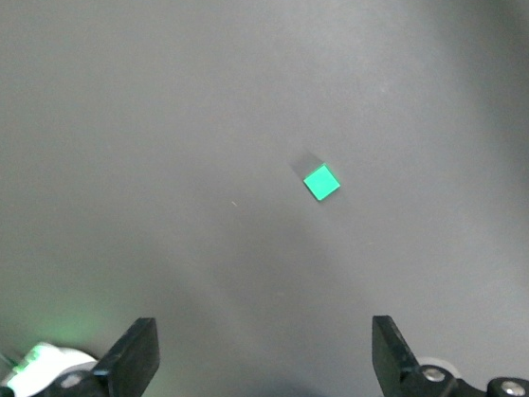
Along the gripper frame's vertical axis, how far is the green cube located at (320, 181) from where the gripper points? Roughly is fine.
Up 6 centimetres
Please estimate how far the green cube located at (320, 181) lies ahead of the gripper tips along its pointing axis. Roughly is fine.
37 centimetres
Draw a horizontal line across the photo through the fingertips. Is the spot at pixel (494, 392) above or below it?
Below
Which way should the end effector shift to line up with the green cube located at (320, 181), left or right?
Right
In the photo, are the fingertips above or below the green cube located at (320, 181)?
Below
